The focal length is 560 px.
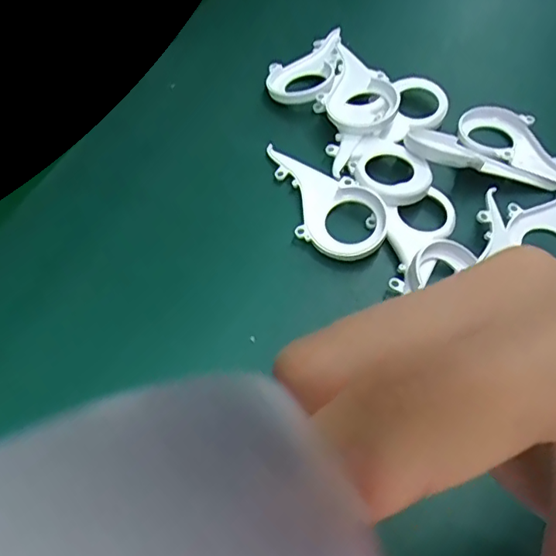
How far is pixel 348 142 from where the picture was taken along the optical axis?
34.2 centimetres

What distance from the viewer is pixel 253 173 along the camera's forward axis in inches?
13.35

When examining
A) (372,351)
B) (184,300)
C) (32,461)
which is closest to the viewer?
(372,351)

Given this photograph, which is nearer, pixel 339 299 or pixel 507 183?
pixel 339 299

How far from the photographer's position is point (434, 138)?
35.8 centimetres

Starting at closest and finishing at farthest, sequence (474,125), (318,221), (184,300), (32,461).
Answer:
(32,461), (184,300), (318,221), (474,125)

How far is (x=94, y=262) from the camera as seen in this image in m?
0.293

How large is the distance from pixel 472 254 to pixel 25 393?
0.767 feet

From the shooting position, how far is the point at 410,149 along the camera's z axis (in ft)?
1.104

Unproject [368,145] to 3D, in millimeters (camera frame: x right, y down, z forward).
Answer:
(56, -81, 342)

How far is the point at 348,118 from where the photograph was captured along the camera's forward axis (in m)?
0.350

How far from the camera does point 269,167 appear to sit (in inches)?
13.39

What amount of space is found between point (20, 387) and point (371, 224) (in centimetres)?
19.9

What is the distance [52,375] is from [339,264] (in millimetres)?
155

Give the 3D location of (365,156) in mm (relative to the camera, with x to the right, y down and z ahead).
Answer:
(52, -73, 335)

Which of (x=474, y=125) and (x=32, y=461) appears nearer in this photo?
(x=32, y=461)

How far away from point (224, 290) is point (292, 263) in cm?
4.0

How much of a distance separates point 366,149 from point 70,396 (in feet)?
0.705

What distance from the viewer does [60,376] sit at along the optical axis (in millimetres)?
260

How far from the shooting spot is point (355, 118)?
35.4 centimetres

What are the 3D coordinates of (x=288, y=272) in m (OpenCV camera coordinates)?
(0.006, -0.003, 0.300)

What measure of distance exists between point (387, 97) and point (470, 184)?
0.254ft

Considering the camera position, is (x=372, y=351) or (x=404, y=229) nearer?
(x=372, y=351)
